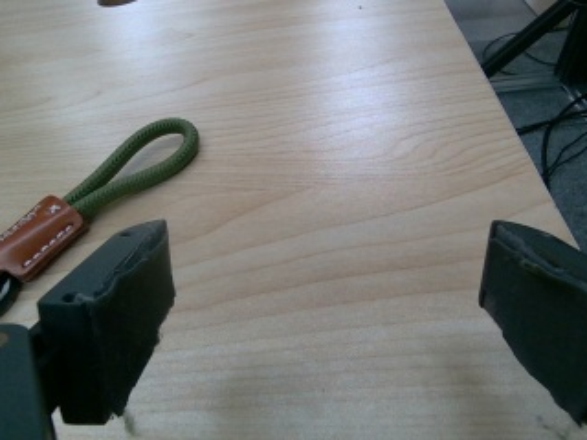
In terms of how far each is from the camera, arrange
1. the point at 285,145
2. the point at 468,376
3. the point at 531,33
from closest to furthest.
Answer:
1. the point at 468,376
2. the point at 285,145
3. the point at 531,33

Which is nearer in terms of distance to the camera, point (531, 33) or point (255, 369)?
point (255, 369)

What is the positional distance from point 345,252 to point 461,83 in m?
0.116

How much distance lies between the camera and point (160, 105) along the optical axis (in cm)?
22.0

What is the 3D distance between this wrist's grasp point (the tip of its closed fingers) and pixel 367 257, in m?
0.030

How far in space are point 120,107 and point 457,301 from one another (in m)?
0.200

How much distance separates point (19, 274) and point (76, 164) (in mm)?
70

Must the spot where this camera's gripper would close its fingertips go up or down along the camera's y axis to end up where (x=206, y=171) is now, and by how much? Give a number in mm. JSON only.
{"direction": "up", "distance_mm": 28}

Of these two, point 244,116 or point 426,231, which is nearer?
point 426,231

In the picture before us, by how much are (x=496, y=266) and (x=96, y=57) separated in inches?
11.20

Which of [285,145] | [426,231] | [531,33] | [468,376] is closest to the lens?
[468,376]

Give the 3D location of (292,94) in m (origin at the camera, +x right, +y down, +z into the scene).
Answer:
(0.000, -0.066, 0.208)

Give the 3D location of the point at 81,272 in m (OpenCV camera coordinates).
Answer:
(-0.037, 0.009, 0.070)

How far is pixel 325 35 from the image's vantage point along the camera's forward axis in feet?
0.809

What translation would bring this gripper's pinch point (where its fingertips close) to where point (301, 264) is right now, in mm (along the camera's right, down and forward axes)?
(-6, 9, 26)

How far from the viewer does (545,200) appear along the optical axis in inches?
5.61

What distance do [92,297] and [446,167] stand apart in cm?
13.8

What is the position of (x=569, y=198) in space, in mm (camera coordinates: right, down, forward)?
(647, -49, 926)

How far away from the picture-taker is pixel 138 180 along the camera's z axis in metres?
0.171

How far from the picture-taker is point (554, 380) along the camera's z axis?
2.77 inches

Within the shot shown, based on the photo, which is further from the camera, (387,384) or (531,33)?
(531,33)

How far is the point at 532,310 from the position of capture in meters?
0.075

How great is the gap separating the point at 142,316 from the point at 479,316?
9.4cm

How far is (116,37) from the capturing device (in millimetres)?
289

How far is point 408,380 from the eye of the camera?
0.357ft

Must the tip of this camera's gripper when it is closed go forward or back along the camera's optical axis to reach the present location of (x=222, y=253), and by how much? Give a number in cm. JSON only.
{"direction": "forward", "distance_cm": 3.4}

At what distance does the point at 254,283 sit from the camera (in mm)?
136
